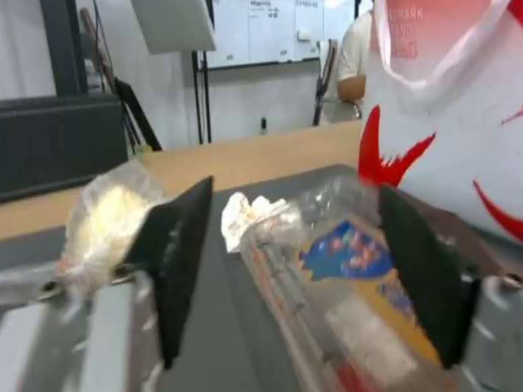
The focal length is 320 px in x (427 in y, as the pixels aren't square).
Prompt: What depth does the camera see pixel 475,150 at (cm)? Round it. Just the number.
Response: 26

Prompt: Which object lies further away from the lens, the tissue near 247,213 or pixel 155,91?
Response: pixel 155,91

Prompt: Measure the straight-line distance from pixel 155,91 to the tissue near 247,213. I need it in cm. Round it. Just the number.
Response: 250

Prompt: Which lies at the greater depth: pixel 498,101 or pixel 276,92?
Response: pixel 276,92

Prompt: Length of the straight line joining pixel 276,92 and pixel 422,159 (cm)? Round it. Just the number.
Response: 283

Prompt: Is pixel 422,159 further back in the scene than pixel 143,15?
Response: no

